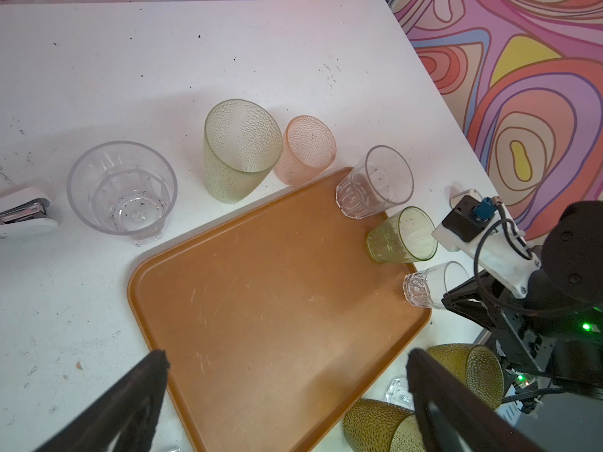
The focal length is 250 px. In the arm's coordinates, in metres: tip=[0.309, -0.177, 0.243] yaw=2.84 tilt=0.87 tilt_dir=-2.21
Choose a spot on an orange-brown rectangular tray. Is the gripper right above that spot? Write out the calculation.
Orange-brown rectangular tray: at (281, 321)
Going straight down, the gripper lands at: (212, 335)
Offset right in the image ~ 0.085 m
Offset up in the image ~ 0.014 m
Image right, in the arm's axes = (cos(yaw), sin(yaw)) = (cos(2.84), sin(2.84)) = (-0.955, 0.297)
Image up, in the arm's axes = (-sin(yaw), cos(yaw)) = (-0.297, -0.955)
Move = offset right * image right + offset up * image up = 0.085 * (-0.955, 0.297) + 0.014 * (-0.297, -0.955) = (-0.085, 0.012) m
Target = tip + move = (0.309, -0.177) + (-0.085, 0.012) = (0.224, -0.165) m
Length of the move = sqrt((-0.085)**2 + 0.012**2) = 0.086 m
Lined up (within 0.02 m)? 0.086 >= 0.02, so no
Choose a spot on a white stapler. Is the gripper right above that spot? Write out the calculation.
White stapler: at (12, 217)
Going straight down, the gripper lands at: (212, 335)
Offset right in the image ~ -0.197 m
Offset up in the image ~ 0.103 m
Image right, in the arm's axes = (cos(yaw), sin(yaw)) = (cos(2.84), sin(2.84)) = (-0.955, 0.297)
Image up, in the arm's axes = (-sin(yaw), cos(yaw)) = (-0.297, -0.955)
Move = offset right * image right + offset up * image up = -0.197 * (-0.955, 0.297) + 0.103 * (-0.297, -0.955) = (0.158, -0.157) m
Target = tip + move = (0.309, -0.177) + (0.158, -0.157) = (0.467, -0.334) m
Length of the move = sqrt(0.158**2 + (-0.157)**2) = 0.223 m
Lined up (within 0.02 m)? 0.223 >= 0.02, so no
